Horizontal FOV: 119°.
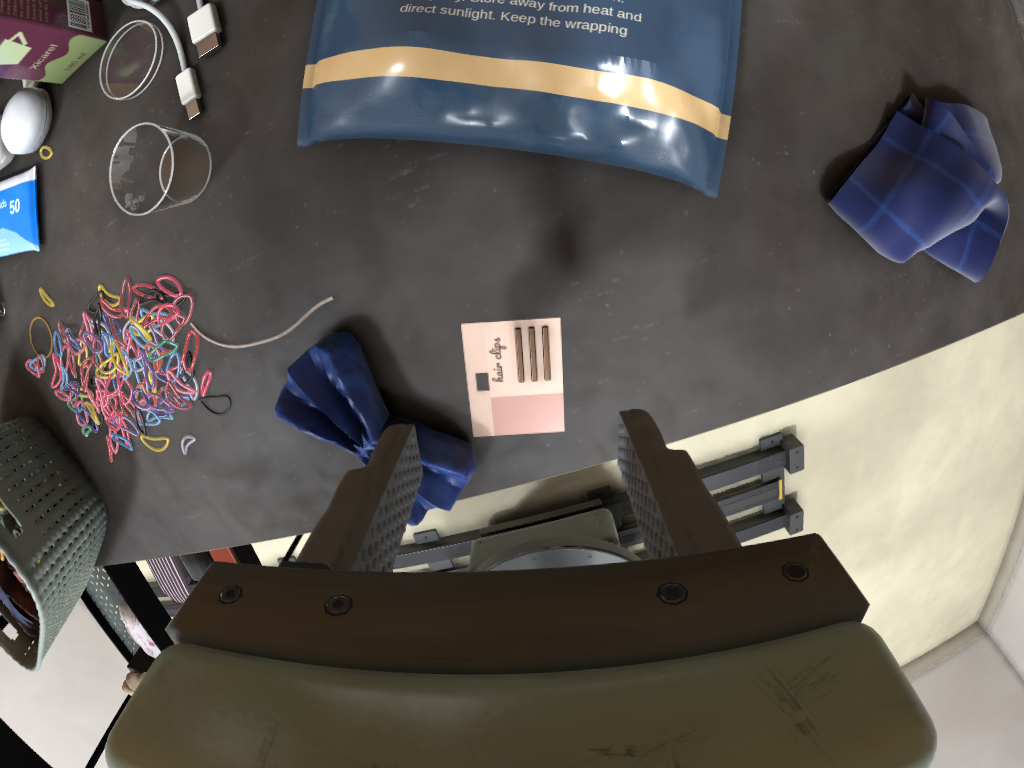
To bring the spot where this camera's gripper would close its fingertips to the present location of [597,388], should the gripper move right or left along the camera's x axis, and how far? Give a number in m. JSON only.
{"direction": "right", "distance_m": 0.038}

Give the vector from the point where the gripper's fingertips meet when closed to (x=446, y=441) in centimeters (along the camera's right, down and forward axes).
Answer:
(-3.2, 0.7, 6.5)

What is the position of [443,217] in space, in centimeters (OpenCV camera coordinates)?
(-2.9, -7.1, 20.1)

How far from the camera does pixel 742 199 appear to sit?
194 millimetres

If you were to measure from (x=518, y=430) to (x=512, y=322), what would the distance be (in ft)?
0.174

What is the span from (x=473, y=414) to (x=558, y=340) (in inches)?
2.11

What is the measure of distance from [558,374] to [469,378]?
0.134 feet

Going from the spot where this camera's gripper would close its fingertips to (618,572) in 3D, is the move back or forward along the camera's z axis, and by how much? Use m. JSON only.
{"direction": "back", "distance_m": 0.092}

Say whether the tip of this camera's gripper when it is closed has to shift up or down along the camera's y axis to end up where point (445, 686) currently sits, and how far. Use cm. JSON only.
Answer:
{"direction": "down", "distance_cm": 1.8}

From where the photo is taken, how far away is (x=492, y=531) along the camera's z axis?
1046 mm

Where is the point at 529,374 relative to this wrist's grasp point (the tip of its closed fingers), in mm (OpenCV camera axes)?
(6, -24, 62)

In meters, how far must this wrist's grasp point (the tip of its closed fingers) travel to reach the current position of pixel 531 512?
0.966

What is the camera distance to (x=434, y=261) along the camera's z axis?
8.18 inches

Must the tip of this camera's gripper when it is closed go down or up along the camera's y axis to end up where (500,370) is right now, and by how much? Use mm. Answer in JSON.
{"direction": "up", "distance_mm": 26}

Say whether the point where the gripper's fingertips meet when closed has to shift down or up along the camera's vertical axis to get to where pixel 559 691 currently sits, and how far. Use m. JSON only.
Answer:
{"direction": "down", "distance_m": 0.017}

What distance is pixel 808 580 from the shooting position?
0.062 metres

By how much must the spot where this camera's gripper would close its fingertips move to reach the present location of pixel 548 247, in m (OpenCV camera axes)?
(0.014, -0.078, 0.042)

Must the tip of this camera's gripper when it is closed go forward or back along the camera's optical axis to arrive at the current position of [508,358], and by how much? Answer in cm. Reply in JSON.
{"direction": "forward", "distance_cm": 6.0}

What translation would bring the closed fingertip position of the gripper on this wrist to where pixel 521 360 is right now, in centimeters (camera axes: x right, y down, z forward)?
(0.2, -3.0, 5.8)

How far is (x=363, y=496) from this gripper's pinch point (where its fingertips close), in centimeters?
6.0
